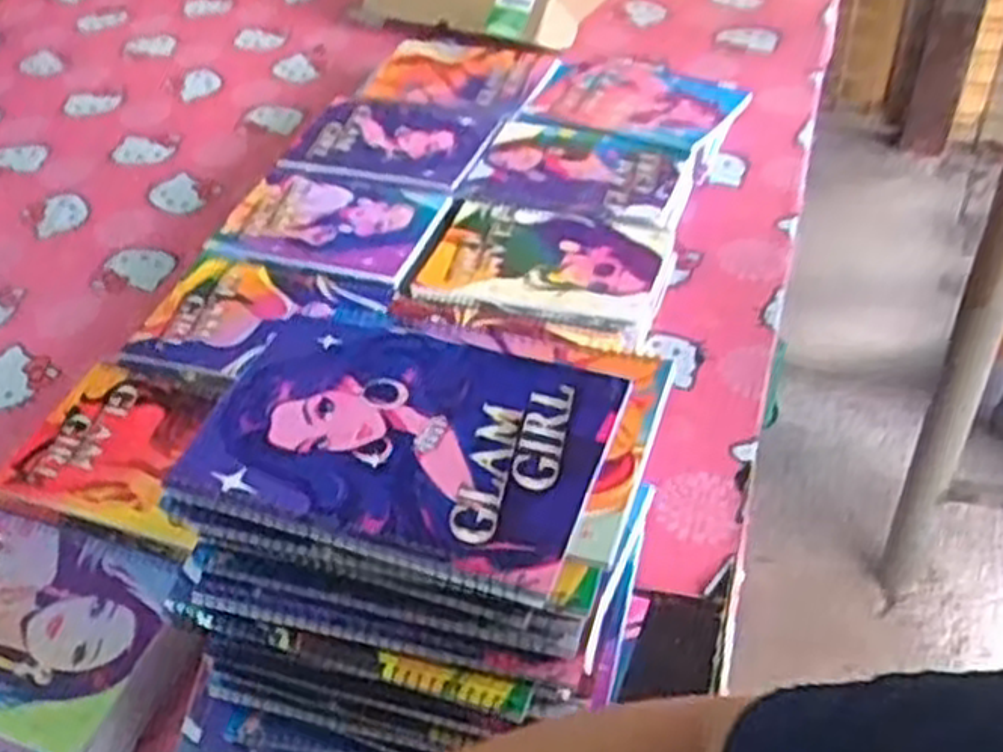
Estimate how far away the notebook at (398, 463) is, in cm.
54.3
